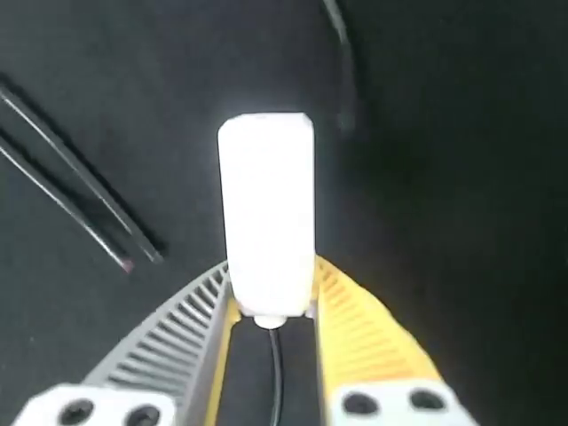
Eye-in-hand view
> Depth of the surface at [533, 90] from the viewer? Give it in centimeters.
14.3cm
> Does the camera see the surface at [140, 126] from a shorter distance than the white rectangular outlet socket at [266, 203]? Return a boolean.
false
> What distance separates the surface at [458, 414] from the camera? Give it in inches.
2.7in
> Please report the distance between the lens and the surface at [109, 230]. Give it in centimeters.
16.8cm
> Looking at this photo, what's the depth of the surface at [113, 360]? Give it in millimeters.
85mm
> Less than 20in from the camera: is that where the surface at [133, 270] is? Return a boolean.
true
